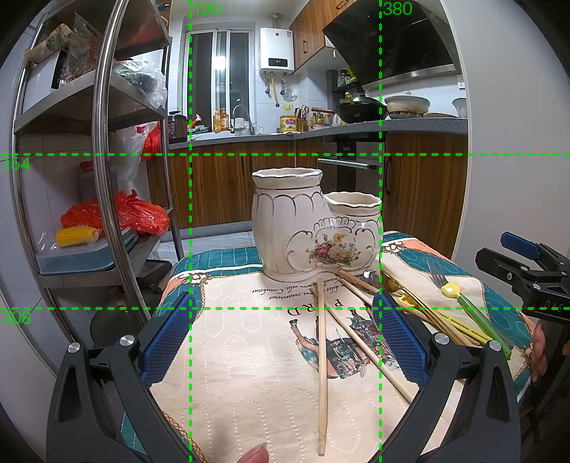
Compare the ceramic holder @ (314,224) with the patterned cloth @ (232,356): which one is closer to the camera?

The patterned cloth.

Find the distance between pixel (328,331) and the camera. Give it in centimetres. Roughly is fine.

19 cm.

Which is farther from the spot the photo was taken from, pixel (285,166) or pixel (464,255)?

Pixel (285,166).

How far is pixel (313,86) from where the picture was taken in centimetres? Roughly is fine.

179 cm.

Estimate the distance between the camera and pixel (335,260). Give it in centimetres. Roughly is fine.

27 cm.

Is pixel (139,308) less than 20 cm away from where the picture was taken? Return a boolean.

False

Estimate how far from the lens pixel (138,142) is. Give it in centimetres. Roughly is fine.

78 cm.

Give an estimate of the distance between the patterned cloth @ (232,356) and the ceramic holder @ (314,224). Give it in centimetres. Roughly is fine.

16 cm.

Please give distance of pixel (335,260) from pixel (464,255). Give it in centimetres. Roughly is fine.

38 cm.

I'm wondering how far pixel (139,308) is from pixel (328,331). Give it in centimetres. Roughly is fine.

43 cm.

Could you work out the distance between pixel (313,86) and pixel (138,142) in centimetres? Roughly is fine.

173 cm.

